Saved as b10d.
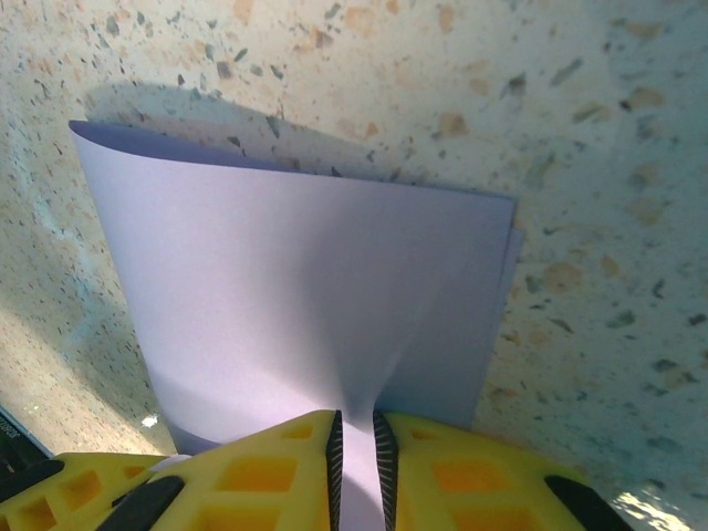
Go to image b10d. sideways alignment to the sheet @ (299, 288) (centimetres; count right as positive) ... -1.2
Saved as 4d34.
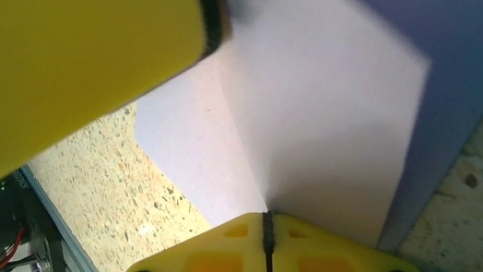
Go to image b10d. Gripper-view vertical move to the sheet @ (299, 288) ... up
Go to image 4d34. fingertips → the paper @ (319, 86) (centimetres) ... 4.4
